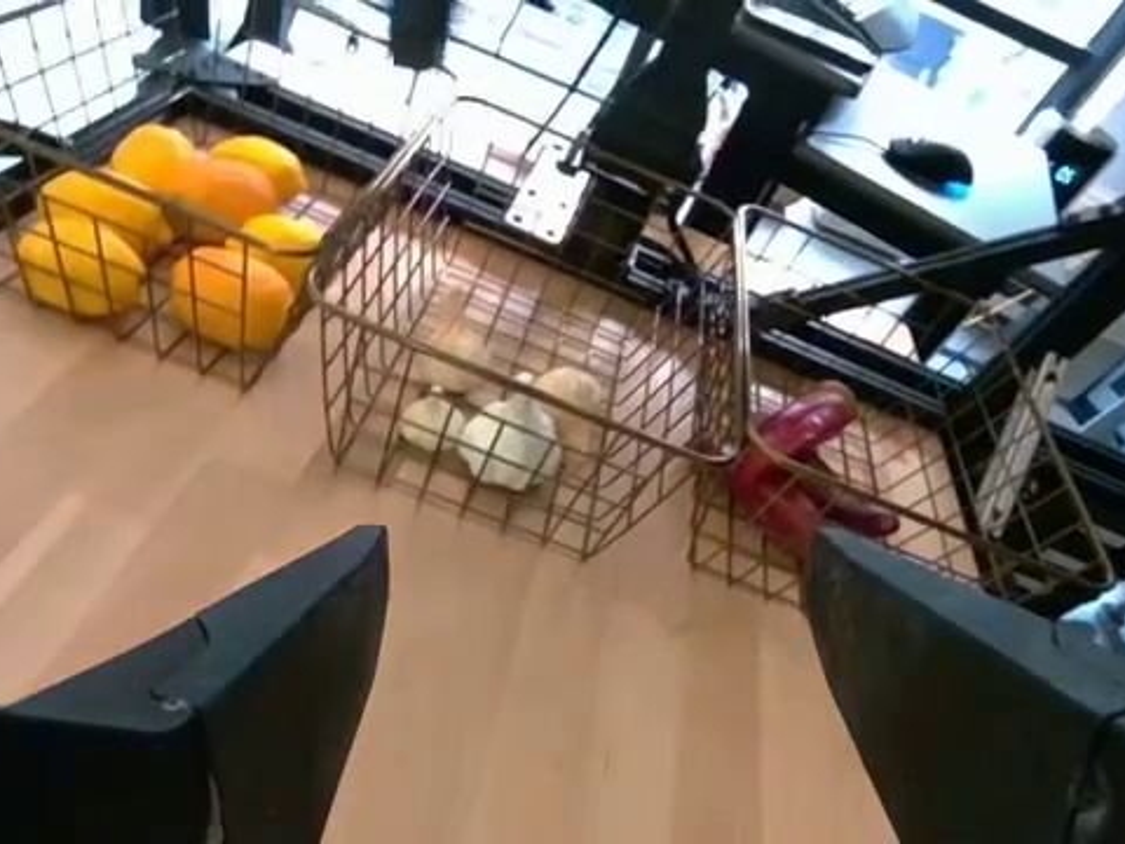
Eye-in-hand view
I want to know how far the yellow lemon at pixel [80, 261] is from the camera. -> ~41.6 cm
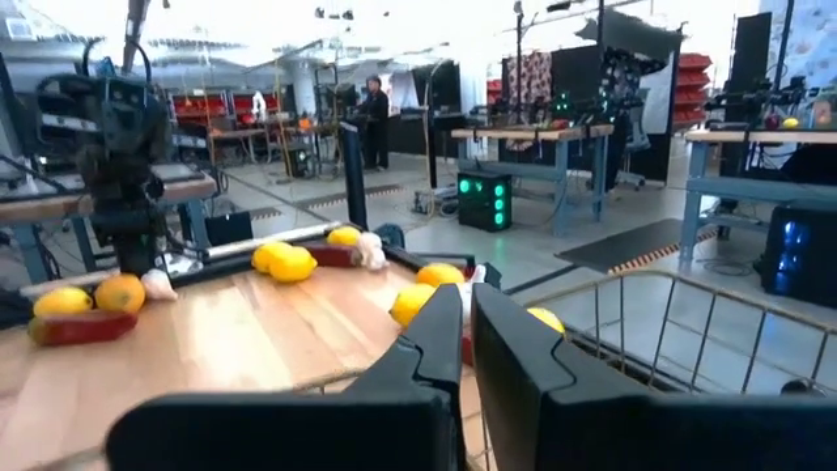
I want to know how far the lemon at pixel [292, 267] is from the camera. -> ~65.8 cm
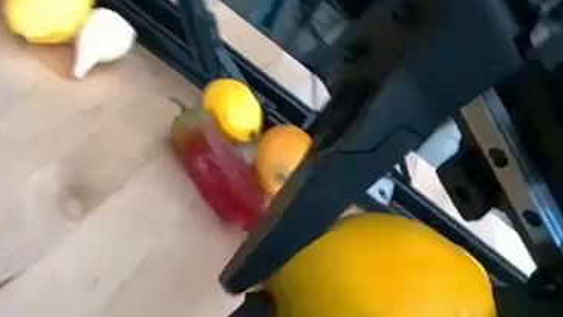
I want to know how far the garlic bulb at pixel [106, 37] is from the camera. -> ~41.2 cm
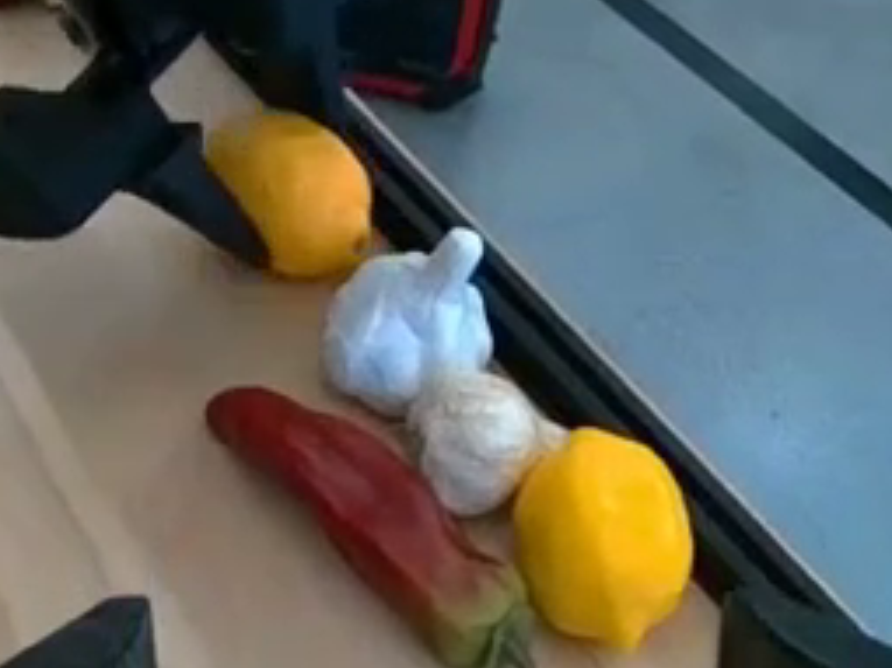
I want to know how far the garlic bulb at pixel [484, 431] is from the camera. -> ~36.0 cm
